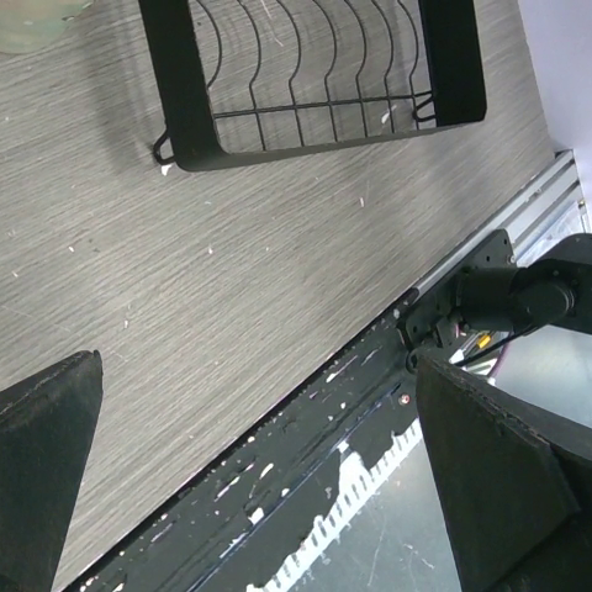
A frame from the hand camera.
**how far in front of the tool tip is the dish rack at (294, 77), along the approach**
approximately 31.3 cm

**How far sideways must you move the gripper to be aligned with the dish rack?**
2.4 cm to the right

